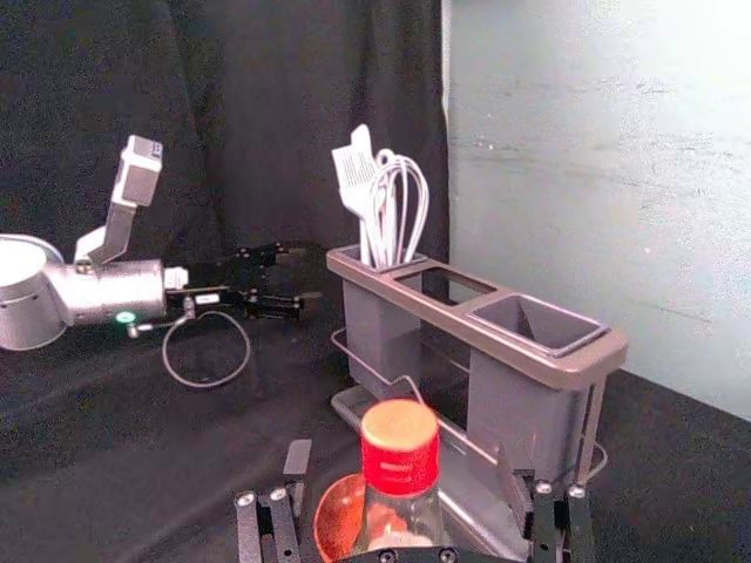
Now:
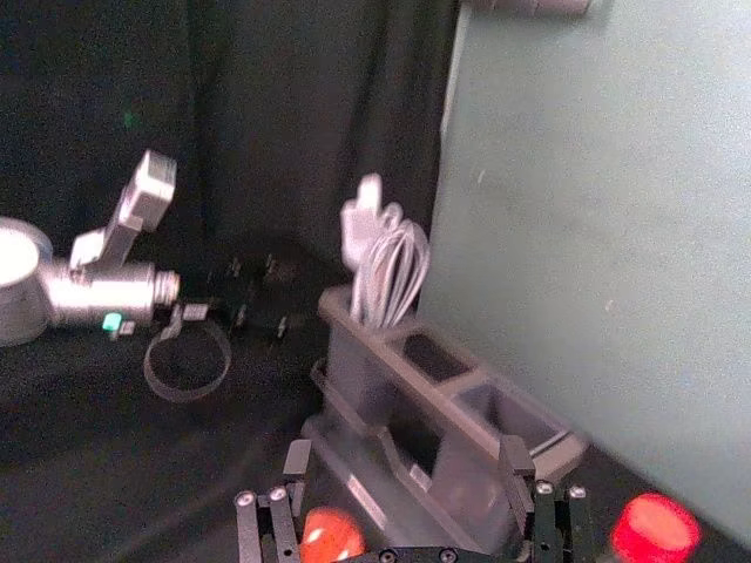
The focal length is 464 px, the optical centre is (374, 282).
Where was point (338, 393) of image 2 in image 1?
[359, 358]
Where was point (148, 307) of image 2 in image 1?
[160, 299]
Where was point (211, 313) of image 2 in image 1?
[224, 298]
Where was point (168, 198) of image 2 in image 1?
[156, 171]
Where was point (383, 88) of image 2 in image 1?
[376, 79]
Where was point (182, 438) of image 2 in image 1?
[210, 428]
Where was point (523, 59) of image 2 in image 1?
[512, 19]
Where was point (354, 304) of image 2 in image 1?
[363, 254]
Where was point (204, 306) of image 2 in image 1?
[216, 294]
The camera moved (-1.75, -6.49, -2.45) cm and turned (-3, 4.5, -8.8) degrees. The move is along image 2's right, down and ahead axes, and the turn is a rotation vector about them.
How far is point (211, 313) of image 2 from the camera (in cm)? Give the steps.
In image 1: (224, 298)
Lens distortion: small
With the camera's turn undone = (224, 298) rotated by (3, -4.5, 8.8) degrees = (184, 247)
Disparity in y = 247 - 313 = -66 px
Pixels from centre = 247 - 282 = -35 px
Depth = (focal length × move down - pixels from centre × move ahead) / disparity = (464 × (-6.49) - (-35) × (-2.45)) / (-66) = (-3011.36 - 85.75) / (-66) = -3097.11 / (-66) = 46.9 cm
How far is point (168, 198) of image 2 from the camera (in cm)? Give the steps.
In image 1: (156, 171)
Lens distortion: small
With the camera's turn undone = (156, 171) rotated by (3, -4.5, 8.8) degrees = (129, 103)
Disparity in y = 103 - 198 = -95 px
Pixels from centre = 103 - 282 = -179 px
Depth = (focal length × move down - pixels from centre × move ahead) / disparity = (464 × (-6.49) - (-179) × (-2.45)) / (-95) = (-3011.36 - 438.55) / (-95) = -3449.91 / (-95) = 36.3 cm
